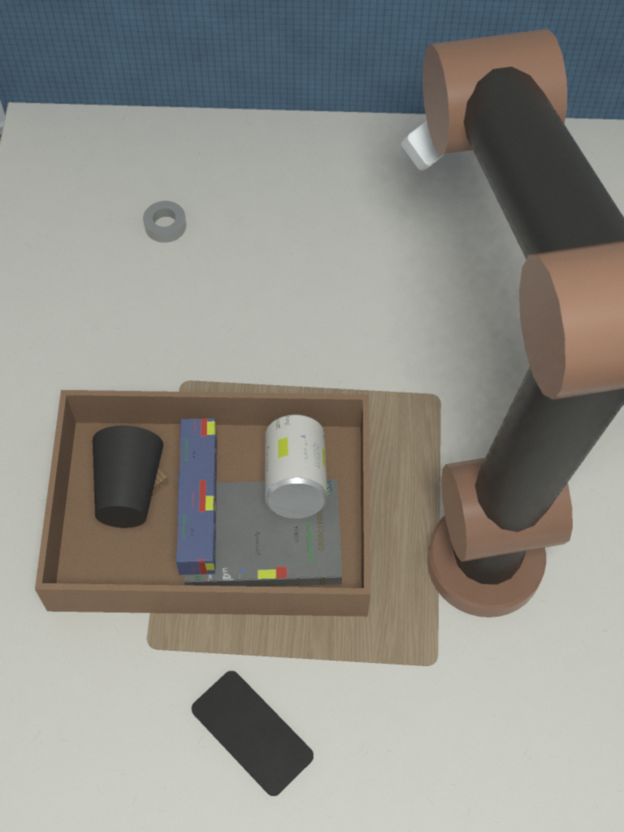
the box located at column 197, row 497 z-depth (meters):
1.4
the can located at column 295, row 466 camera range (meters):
1.4
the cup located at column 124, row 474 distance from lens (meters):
1.4
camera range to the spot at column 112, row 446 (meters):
1.4
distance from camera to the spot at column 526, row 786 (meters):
1.3
